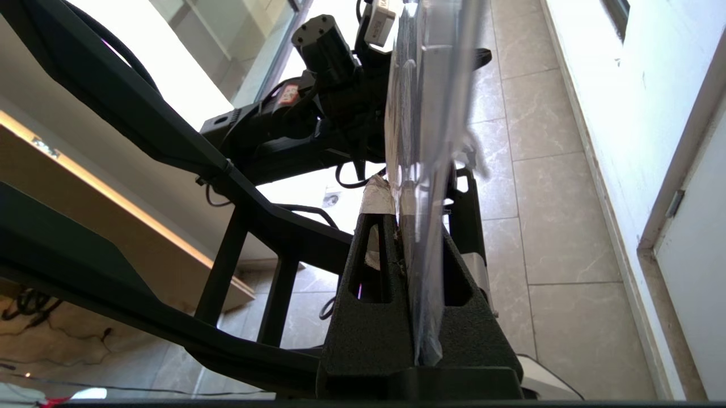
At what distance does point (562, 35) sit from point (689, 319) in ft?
4.88

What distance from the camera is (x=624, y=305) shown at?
3.908 feet

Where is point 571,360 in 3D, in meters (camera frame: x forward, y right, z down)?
(1.152, 0.633, 0.473)

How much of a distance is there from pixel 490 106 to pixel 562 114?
14.49 inches

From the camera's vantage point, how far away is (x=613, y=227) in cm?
130.7

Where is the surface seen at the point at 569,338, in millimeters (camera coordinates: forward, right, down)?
(1193, 648, 417)

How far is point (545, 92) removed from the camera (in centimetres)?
192.1

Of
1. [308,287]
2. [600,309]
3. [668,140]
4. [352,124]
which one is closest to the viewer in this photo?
[352,124]

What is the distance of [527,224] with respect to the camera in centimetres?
149.6

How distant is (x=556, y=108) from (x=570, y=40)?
30.8 centimetres

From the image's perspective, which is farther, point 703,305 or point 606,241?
point 606,241

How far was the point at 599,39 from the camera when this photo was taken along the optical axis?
4.048 ft

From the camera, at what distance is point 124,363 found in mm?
1712

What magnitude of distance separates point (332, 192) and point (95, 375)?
1416 millimetres

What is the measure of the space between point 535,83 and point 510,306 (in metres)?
1.29

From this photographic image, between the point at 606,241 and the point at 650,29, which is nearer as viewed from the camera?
the point at 650,29

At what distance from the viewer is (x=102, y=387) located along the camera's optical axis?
165.2cm

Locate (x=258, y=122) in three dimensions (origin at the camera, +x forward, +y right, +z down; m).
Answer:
(0.493, -0.144, -0.115)

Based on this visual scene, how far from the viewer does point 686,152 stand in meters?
0.78

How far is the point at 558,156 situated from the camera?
1.64 meters

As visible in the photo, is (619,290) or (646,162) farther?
(619,290)

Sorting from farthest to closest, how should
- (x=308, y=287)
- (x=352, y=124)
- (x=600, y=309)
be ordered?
1. (x=308, y=287)
2. (x=600, y=309)
3. (x=352, y=124)

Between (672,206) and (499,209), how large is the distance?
2.384 feet
